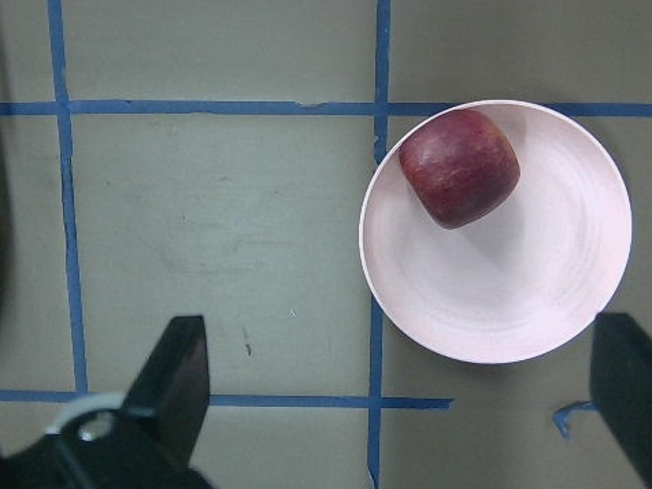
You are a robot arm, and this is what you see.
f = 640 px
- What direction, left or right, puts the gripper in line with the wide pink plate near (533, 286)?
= right
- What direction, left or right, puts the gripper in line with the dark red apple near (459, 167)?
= right
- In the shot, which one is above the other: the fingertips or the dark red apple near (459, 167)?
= the dark red apple near (459, 167)
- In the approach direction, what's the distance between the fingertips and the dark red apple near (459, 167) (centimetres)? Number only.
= 24.9
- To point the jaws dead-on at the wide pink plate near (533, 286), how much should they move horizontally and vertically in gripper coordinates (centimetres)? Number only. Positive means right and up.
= 12.0, -11.4
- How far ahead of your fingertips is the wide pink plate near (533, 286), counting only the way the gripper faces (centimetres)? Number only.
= 31.9
